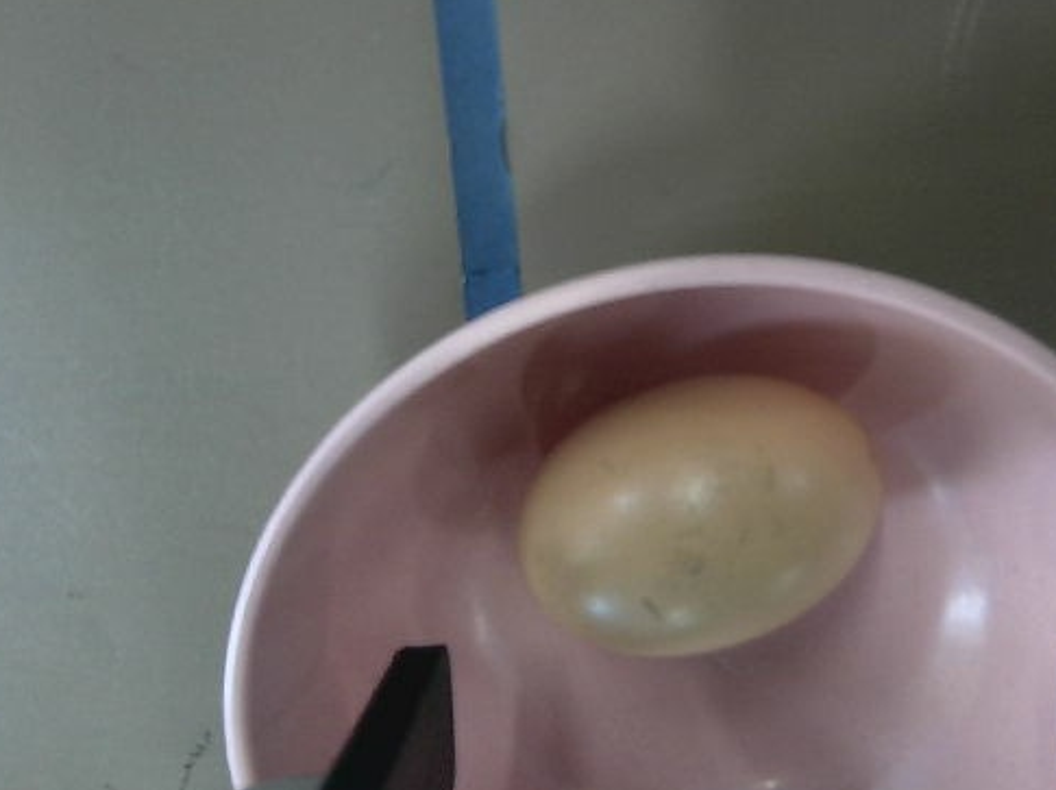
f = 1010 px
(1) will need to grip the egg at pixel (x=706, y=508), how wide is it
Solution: 59 mm.
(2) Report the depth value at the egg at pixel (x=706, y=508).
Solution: 153 mm.
